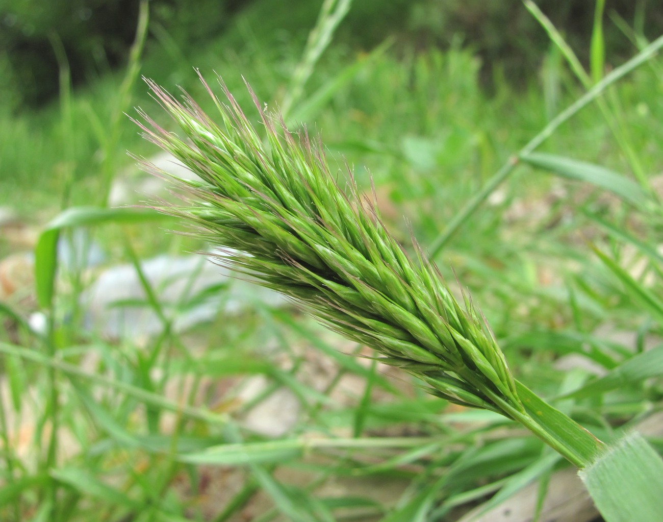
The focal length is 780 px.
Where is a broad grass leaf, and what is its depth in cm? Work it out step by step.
Pixel: (69, 222)
Edges: (34, 270), (150, 209)
Size in the image = √((150 - 34)² + (270 - 209)²) = 131 px
True size ≈ 3.5 cm
Depth = focal length · true size / size in the image = 780 · 3.5 / 131 = 20.8 cm
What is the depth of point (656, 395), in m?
0.206
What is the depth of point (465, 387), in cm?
13.5
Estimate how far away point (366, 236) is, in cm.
13.4
